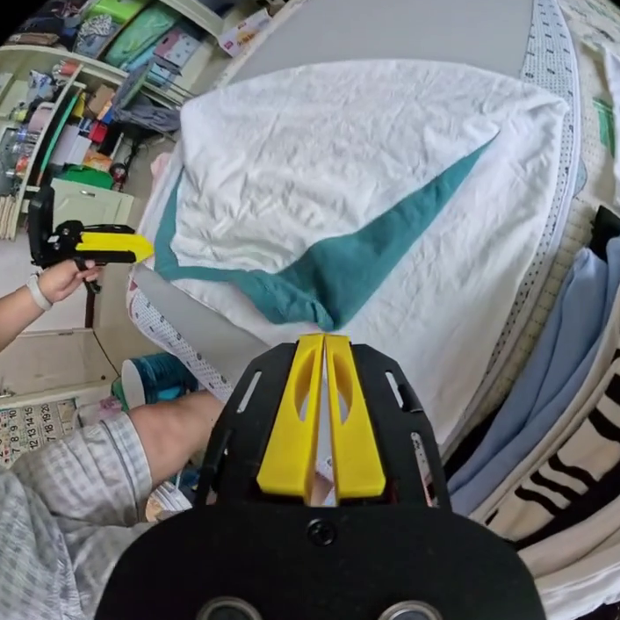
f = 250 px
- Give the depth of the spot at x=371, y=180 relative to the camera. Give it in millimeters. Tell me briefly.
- The spot at x=371, y=180 sits about 208 millimeters away.
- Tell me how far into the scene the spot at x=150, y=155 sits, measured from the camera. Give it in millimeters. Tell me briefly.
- Depth: 1396 millimeters.
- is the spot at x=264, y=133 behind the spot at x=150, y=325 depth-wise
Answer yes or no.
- no
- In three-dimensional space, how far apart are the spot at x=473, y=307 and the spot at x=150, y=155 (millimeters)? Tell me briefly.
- roughly 2080 millimeters
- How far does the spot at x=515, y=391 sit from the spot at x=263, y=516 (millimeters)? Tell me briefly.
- They're about 215 millimeters apart.
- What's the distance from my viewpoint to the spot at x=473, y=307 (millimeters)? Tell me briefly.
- 170 millimeters.
